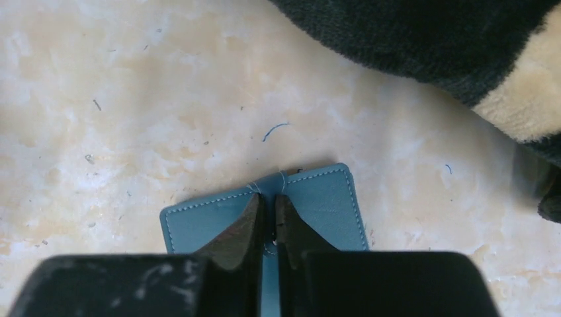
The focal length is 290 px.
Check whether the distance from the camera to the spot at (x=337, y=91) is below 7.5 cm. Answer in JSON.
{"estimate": false}
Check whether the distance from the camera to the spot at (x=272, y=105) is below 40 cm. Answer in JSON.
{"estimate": true}
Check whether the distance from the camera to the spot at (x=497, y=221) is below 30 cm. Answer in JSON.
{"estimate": true}
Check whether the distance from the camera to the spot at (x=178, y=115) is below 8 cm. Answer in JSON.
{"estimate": false}
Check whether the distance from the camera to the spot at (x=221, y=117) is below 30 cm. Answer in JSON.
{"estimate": true}
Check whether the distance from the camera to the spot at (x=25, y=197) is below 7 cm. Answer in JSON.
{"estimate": false}
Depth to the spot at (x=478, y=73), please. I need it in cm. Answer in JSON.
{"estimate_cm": 8.8}
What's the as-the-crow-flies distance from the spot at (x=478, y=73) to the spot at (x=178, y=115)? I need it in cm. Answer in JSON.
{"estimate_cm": 14.4}
